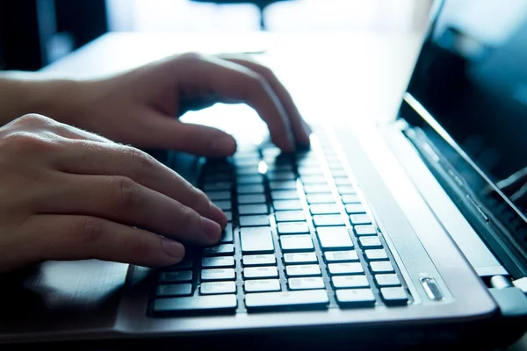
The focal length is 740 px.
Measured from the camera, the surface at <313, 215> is 36.2 cm away.
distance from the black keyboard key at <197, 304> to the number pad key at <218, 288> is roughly 1.3 cm
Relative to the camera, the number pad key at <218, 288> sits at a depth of 30.7 cm.
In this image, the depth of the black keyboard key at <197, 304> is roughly 29.8 cm.
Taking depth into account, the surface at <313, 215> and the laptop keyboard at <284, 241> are 3.0 cm apart.
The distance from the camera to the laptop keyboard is 33.8 cm.
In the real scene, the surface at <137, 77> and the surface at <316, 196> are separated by 13.0 cm, point to point.
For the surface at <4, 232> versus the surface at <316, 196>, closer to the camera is the surface at <4, 232>.
